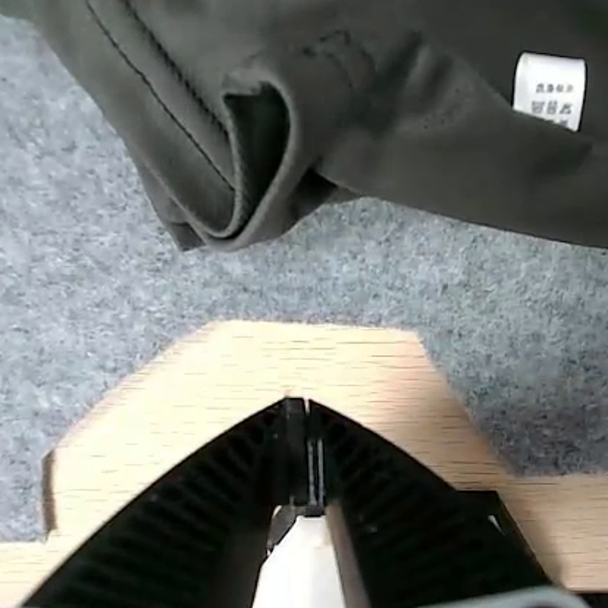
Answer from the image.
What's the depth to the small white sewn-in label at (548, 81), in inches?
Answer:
6 in
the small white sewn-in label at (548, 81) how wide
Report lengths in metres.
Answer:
0.02 m
